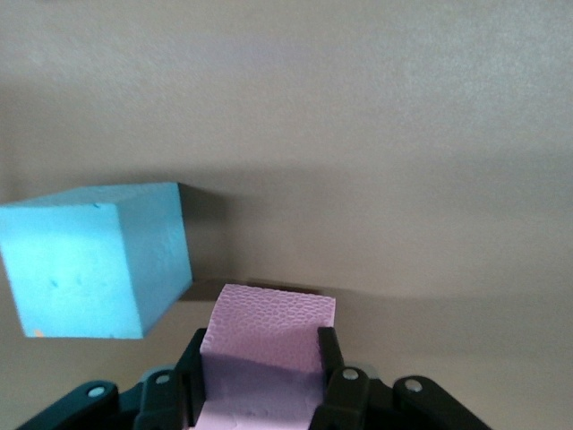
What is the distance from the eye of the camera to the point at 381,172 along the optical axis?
0.583 ft

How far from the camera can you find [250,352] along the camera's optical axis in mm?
134

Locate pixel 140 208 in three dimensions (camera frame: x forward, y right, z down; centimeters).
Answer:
(15.4, -6.6, -0.4)

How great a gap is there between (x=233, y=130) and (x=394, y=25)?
0.093 m

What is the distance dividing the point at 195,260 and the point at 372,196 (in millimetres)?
106

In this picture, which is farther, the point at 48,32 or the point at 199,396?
the point at 48,32

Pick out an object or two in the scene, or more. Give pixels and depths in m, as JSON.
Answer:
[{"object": "pale pink cube", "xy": [265, 345], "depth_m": 0.139}]

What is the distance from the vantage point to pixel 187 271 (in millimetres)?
200

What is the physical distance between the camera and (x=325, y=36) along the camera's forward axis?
0.166 m

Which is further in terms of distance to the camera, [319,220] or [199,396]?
[319,220]

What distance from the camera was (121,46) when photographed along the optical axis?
0.585 feet

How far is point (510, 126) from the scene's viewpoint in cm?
16.5

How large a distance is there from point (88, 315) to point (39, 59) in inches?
5.53

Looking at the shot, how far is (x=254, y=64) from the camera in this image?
0.173 m

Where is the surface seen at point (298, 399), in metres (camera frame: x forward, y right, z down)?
(0.132, 0.004, 0.070)

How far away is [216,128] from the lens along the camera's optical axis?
0.600ft

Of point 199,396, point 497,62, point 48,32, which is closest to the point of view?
point 199,396

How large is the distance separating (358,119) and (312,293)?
0.098 m
